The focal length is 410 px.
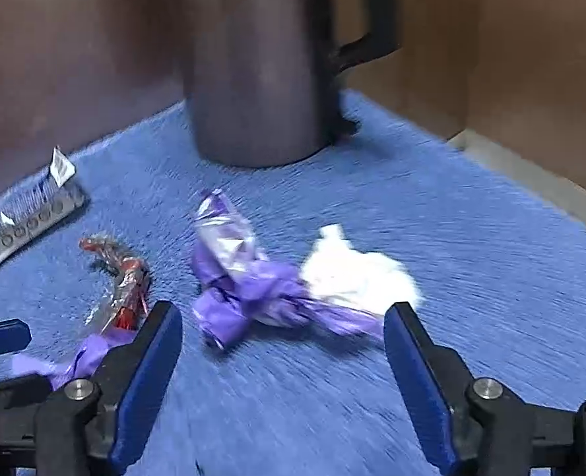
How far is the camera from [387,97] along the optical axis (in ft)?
2.41

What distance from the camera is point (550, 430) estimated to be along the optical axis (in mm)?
68

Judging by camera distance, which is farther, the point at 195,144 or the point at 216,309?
the point at 195,144

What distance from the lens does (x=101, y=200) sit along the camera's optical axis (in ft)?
1.12

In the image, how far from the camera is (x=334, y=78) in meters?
0.31

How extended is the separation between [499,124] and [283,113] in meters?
0.83

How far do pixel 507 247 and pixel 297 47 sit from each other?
0.710ft

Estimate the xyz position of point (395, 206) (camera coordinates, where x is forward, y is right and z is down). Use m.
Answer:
(0.304, 0.079, -0.023)

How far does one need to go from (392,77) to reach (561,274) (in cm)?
57.4

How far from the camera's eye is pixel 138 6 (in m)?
0.36

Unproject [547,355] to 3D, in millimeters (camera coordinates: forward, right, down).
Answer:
(204, 153, 74)

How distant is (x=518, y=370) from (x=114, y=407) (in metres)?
0.21

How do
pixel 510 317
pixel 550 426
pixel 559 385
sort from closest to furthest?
pixel 550 426 → pixel 559 385 → pixel 510 317

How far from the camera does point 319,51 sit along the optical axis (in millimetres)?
296

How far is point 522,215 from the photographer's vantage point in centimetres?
28.3

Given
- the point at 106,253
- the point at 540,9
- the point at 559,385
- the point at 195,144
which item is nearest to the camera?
the point at 559,385

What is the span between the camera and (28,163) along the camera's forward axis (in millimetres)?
379

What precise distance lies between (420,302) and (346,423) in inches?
3.54

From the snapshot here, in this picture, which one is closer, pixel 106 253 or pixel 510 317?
pixel 510 317

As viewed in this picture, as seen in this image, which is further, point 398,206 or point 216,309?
point 398,206

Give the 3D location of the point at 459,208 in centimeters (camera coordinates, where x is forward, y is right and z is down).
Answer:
(29.7, 12.9, -2.2)

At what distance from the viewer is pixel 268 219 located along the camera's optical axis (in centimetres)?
30.6

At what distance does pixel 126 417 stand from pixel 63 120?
1.358ft
